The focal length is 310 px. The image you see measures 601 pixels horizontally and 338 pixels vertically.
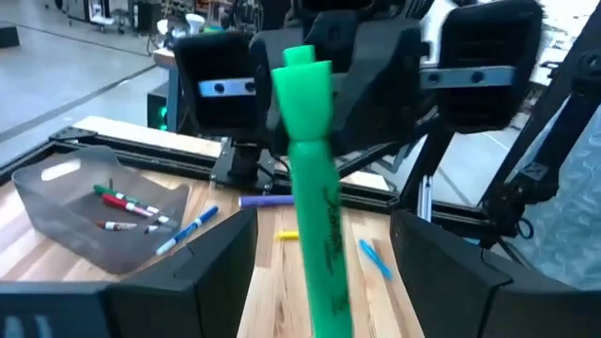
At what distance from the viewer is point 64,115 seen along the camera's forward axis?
226.1 centimetres

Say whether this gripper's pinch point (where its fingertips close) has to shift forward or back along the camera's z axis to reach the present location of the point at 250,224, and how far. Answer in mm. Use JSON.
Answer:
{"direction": "back", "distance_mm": 18}

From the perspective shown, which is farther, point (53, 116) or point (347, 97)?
point (53, 116)

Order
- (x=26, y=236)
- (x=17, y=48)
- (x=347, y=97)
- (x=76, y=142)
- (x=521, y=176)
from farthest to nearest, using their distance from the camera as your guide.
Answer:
1. (x=17, y=48)
2. (x=521, y=176)
3. (x=76, y=142)
4. (x=26, y=236)
5. (x=347, y=97)

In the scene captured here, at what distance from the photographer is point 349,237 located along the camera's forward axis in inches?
22.80

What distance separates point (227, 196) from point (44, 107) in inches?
99.98

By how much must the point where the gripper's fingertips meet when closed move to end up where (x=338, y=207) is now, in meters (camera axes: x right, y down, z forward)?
(0.003, -0.006, 0.002)

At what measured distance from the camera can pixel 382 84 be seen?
13.8 cm

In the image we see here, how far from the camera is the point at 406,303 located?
18.38 inches

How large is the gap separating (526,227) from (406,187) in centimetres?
31.6

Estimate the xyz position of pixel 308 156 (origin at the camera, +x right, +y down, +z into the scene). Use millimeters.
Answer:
(2, -5, 104)

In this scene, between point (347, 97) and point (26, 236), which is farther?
point (26, 236)

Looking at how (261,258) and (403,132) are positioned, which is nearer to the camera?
(403,132)

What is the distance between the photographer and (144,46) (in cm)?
406.8

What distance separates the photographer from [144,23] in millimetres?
4131

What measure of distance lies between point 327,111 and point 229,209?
1.613ft

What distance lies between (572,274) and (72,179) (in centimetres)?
254.9

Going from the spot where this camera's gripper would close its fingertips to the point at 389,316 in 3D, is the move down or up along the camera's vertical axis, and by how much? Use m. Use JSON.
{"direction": "down", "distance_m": 0.191}

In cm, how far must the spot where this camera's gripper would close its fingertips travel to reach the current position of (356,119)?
4.2

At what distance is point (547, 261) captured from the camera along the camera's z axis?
2027mm

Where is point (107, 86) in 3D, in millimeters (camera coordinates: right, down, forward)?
(-1880, -820, 2905)

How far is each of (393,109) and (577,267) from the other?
2.448 m

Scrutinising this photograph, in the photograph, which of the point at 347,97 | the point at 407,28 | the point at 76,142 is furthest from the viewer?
the point at 76,142

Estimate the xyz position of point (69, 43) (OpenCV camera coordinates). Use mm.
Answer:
(-2909, -1598, 3749)

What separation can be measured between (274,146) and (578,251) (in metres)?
2.496

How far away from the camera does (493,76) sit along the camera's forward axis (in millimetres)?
149

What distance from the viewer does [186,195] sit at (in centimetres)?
45.7
